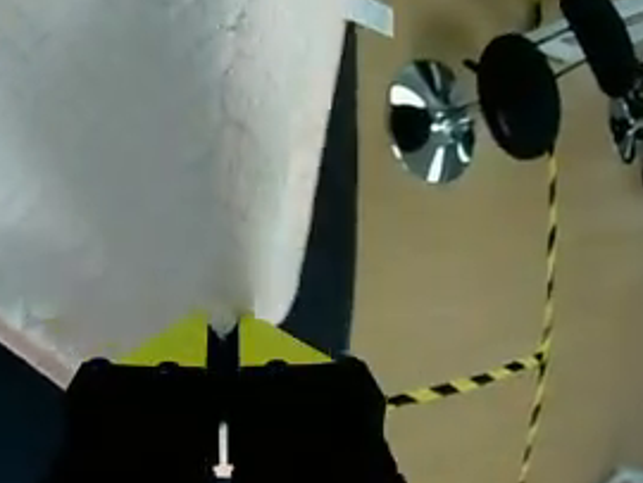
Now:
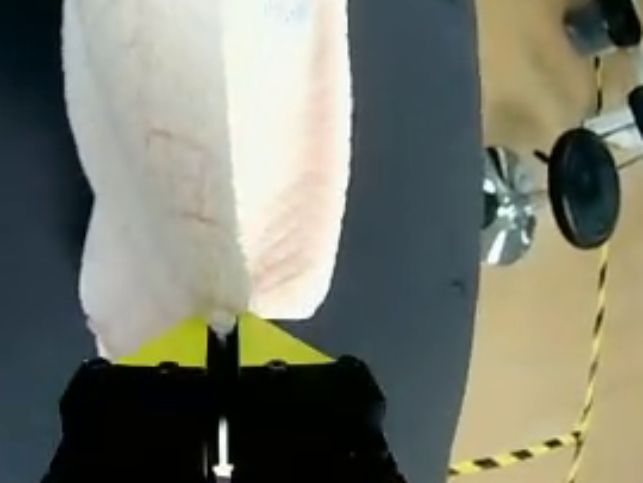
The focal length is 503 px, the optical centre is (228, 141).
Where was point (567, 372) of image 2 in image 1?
[522, 291]
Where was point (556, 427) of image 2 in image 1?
[515, 349]
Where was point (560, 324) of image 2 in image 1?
[510, 242]
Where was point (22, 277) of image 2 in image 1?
out of view
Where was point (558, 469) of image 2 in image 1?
[522, 393]
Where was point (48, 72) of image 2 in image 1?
out of view
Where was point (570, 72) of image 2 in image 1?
out of view
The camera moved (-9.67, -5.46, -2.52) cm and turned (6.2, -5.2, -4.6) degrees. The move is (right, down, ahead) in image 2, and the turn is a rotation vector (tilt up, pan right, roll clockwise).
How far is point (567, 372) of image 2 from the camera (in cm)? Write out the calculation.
Match in image 1: (522, 291)
Lens distortion: too large to triangulate
Estimated depth ≈ 126.8 cm
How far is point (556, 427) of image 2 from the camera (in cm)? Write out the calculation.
Match in image 1: (515, 349)
Lens distortion: too large to triangulate
Estimated depth ≈ 121.4 cm
